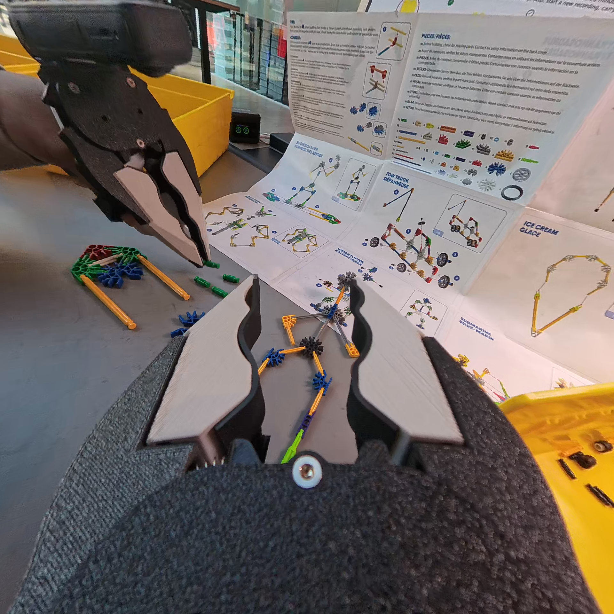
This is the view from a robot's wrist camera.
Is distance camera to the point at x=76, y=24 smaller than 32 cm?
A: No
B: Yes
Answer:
B
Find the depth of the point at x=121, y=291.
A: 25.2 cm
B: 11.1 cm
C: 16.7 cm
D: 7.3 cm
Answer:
A
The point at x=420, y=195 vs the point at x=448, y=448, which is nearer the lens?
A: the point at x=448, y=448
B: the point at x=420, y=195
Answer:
A
